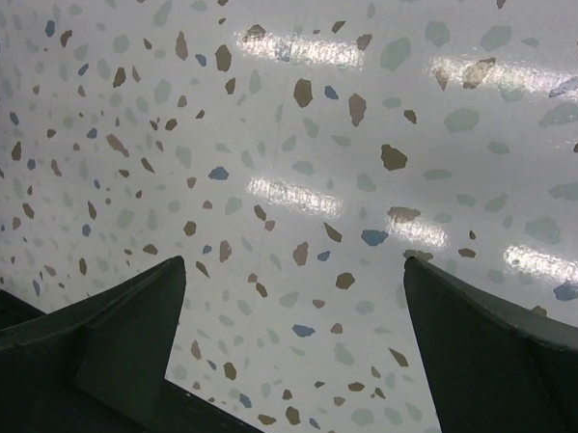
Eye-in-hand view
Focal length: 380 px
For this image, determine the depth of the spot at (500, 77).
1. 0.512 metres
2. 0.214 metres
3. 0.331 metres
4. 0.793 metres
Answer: 2.
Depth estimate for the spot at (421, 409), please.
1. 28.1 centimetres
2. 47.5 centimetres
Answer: 1.
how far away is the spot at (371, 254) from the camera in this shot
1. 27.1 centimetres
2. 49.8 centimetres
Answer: 1.
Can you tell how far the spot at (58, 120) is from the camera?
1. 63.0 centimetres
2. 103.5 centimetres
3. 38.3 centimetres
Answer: 3.
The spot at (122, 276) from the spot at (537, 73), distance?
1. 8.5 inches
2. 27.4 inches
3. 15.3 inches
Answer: 3.
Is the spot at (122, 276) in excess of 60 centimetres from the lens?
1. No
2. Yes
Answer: 1.
